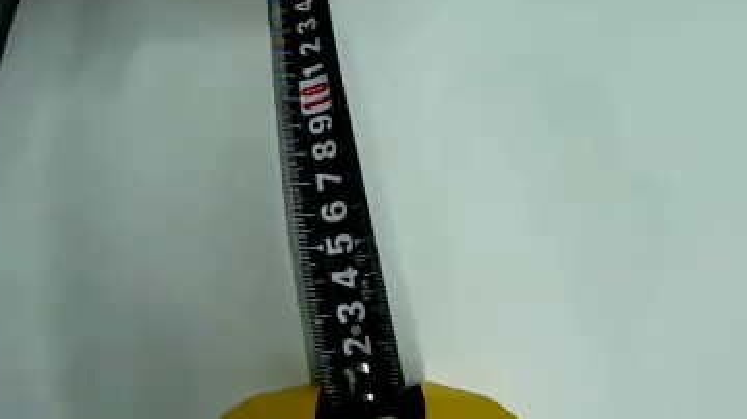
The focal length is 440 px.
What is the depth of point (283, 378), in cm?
12.5
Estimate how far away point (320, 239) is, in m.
0.120
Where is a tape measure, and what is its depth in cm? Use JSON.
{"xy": [335, 252], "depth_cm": 11.8}
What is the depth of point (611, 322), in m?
0.130
